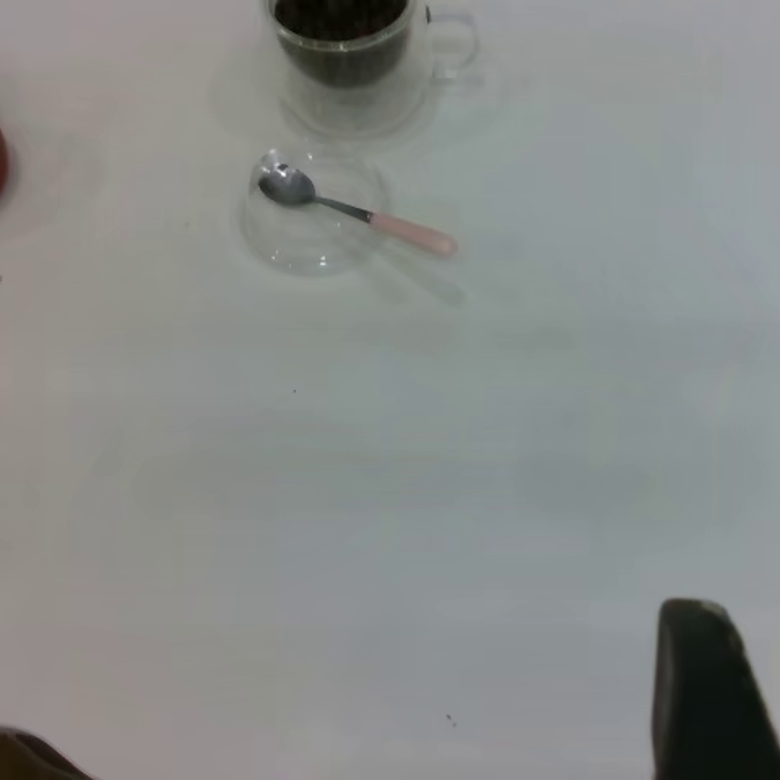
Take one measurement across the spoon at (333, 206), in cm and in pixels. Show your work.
True size ≈ 12.2 cm
Edge pixels: (262, 175), (447, 256)
Size in pixels = √((447 - 262)² + (256 - 175)²) = 202 px
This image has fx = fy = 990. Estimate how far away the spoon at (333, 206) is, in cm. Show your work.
Distance from the camera = focal length · true size / size in pixels = 990 · 12.2 / 202 = 59.8 cm
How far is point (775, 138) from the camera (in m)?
0.607
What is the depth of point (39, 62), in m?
0.641
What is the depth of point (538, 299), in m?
0.553
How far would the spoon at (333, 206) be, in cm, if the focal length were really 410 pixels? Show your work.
Distance from the camera = focal length · true size / size in pixels = 410 · 12.2 / 202 = 24.8 cm
